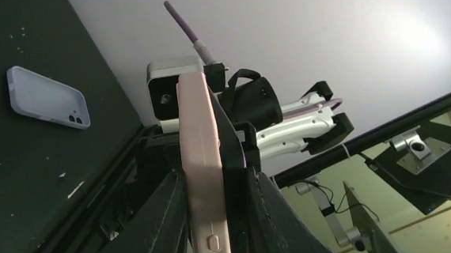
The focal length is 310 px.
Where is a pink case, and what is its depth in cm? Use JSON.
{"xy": [202, 164], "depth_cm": 8.9}
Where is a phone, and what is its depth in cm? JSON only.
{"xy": [38, 97], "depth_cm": 46.2}
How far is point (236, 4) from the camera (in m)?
0.766
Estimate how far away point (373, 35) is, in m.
0.757
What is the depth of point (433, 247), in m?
2.695
